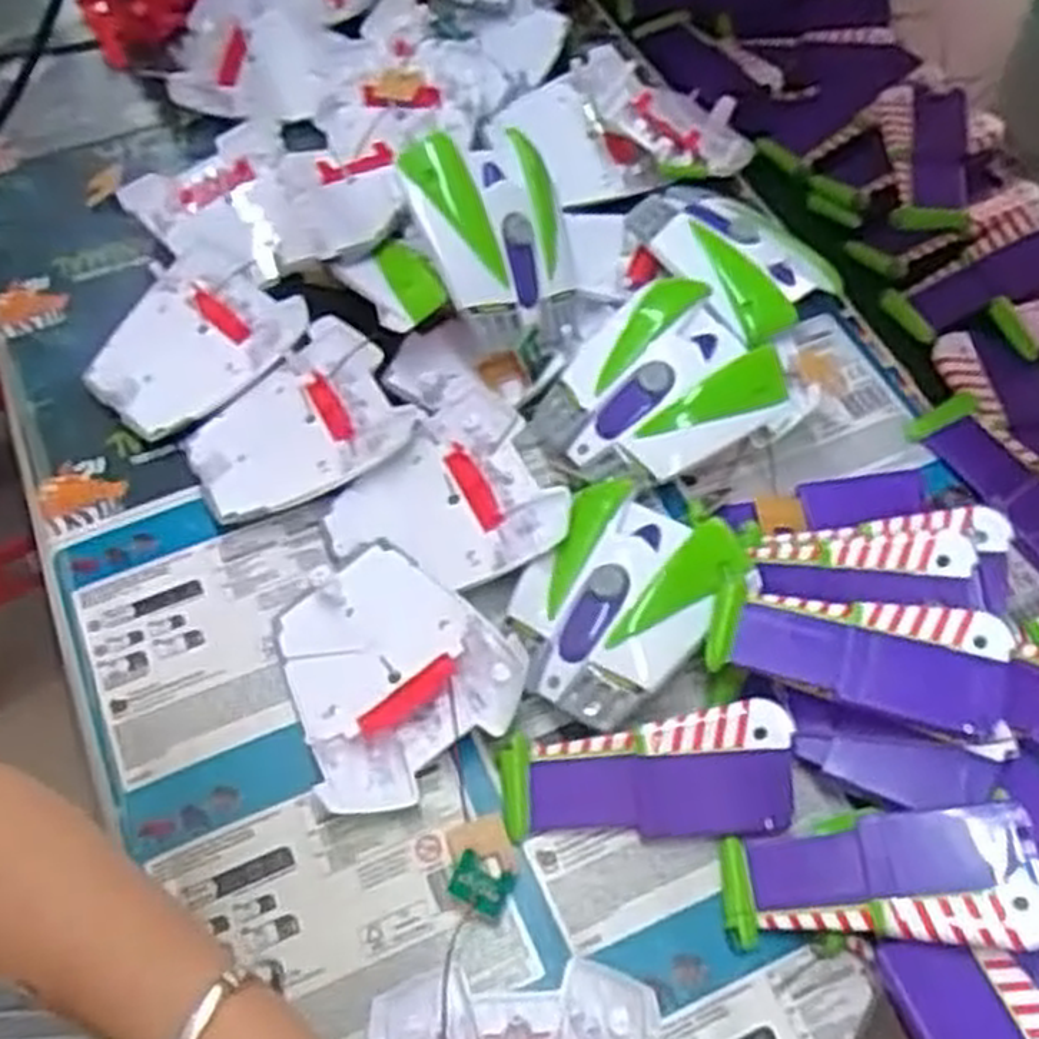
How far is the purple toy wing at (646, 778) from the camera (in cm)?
46.1
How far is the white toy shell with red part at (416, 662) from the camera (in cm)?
48.4
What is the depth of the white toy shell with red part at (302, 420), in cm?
55.4
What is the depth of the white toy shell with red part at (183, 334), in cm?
58.4
